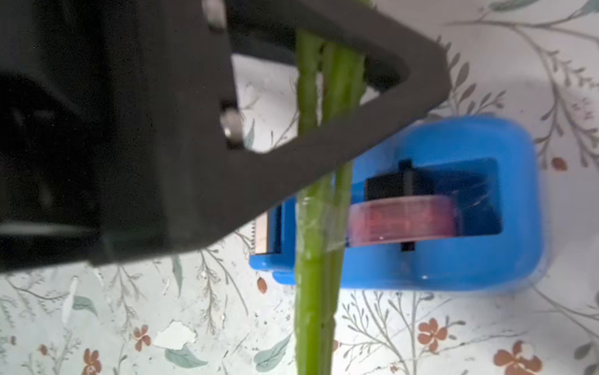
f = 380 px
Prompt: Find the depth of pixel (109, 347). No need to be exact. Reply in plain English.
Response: Maybe 27cm.

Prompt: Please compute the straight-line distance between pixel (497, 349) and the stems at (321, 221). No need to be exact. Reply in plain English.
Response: I get 10cm.

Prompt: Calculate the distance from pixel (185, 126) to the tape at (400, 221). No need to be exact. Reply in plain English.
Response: I get 7cm.

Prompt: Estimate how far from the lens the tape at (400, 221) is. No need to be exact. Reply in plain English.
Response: Roughly 11cm from the viewpoint.

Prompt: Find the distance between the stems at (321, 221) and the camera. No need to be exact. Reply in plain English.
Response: Somewhere near 10cm.

